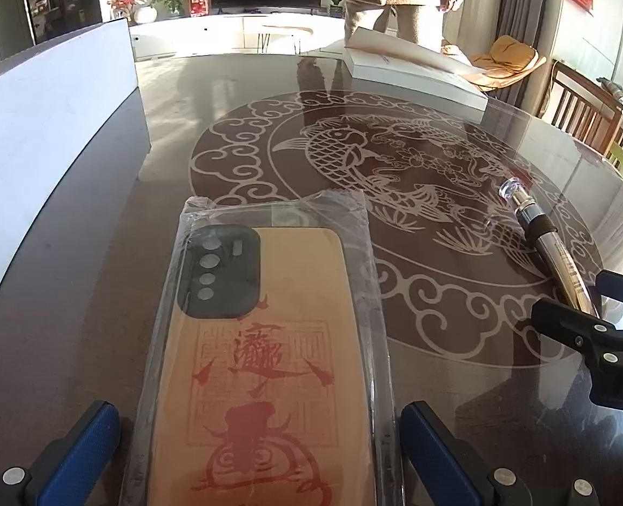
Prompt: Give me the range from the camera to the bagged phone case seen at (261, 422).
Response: About 3.6 inches

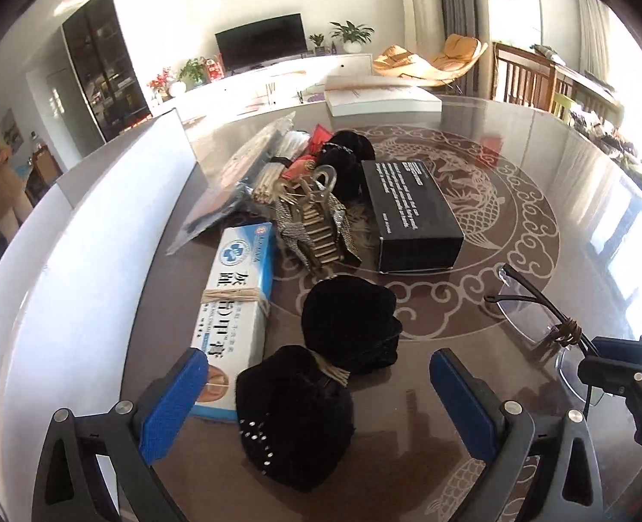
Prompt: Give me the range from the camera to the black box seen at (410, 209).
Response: About 6.5 inches

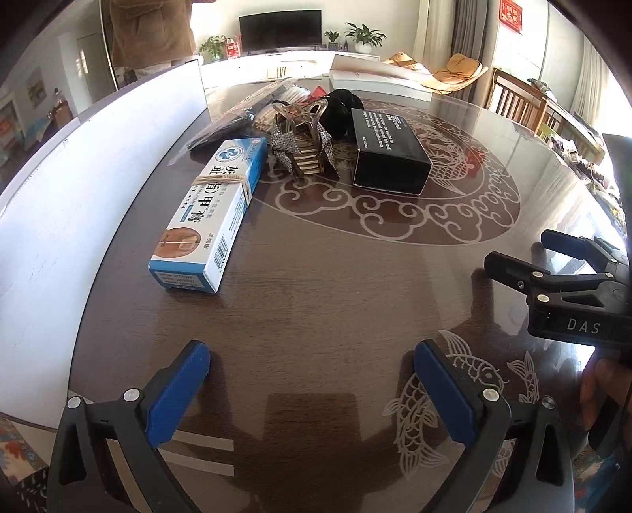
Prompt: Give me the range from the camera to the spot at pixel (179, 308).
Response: About 5.1 inches

